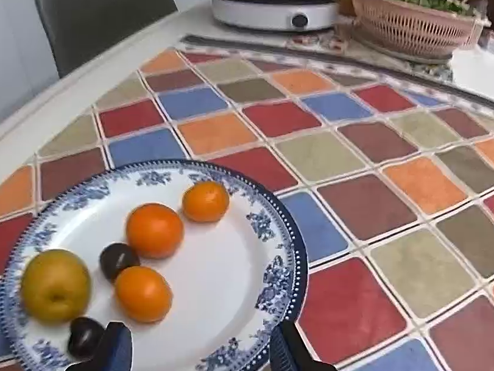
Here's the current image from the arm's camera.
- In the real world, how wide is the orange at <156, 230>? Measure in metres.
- 0.039 m
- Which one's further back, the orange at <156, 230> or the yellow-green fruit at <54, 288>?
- the orange
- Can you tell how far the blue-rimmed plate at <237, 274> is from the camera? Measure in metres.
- 0.251 m
